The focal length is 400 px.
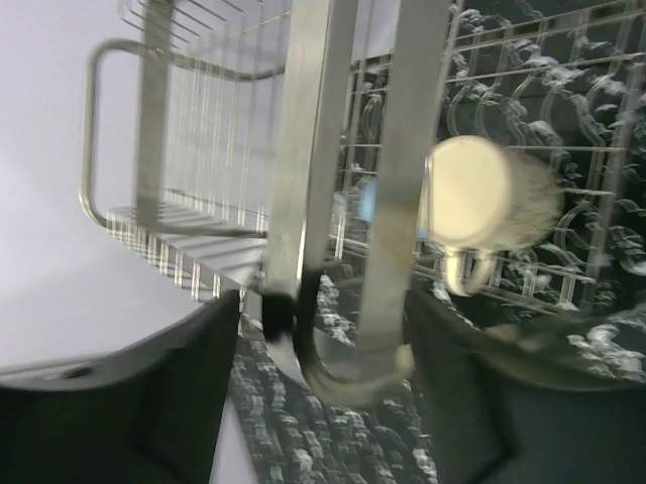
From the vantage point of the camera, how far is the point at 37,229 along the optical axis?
642mm

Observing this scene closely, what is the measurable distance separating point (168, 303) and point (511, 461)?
3.256 feet

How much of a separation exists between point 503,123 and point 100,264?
739 mm

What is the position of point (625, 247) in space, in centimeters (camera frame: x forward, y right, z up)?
(39.3, 30.0, -0.1)

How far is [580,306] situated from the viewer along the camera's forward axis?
0.423 metres

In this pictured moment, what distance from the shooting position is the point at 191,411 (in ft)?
0.309

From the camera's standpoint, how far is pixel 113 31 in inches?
18.77

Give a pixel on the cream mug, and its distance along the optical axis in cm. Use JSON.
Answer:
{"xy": [490, 197], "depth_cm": 33.3}

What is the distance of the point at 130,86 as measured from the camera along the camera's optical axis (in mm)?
535

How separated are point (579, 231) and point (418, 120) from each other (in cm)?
36.3

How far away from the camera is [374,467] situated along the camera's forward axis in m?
0.652

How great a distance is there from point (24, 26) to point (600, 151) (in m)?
0.645

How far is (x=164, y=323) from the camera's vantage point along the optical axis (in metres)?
1.026

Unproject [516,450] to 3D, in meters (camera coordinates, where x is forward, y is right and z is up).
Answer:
(0.063, 0.031, -0.033)

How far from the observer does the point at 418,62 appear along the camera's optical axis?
0.147 metres

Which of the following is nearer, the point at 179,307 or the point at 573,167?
the point at 573,167

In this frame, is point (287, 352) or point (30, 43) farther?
point (30, 43)
